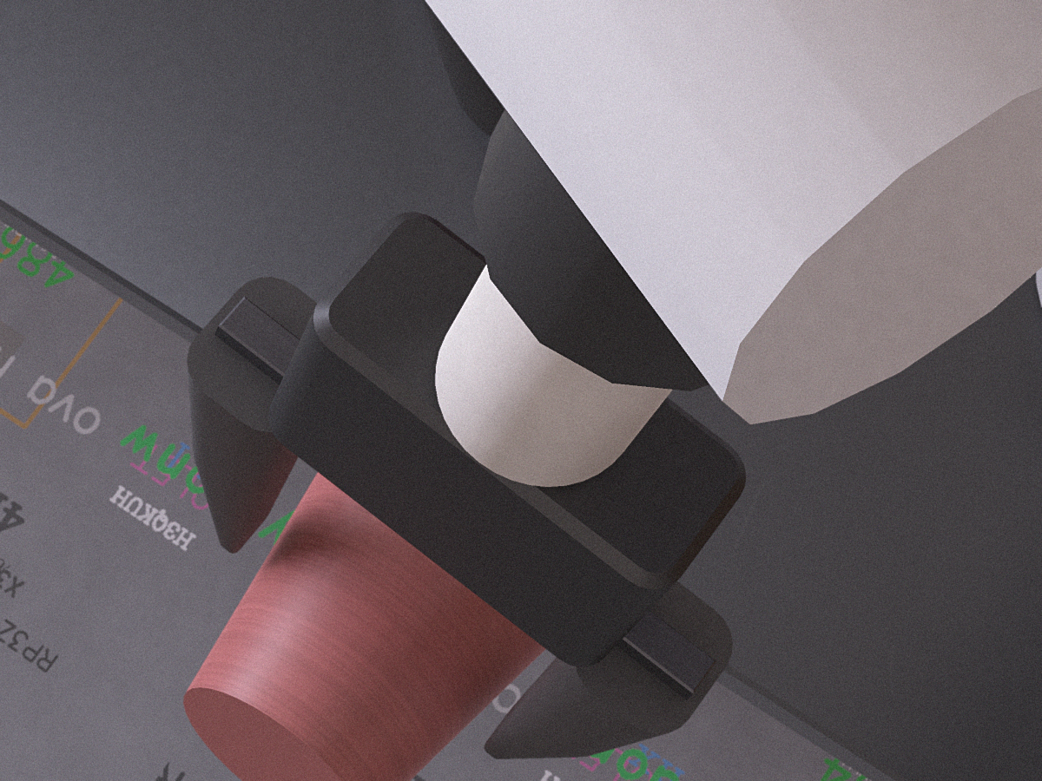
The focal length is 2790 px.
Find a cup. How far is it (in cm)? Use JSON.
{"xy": [349, 655], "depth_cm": 68.2}
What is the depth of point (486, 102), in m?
0.917
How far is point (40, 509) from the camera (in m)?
1.575
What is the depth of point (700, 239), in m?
0.400
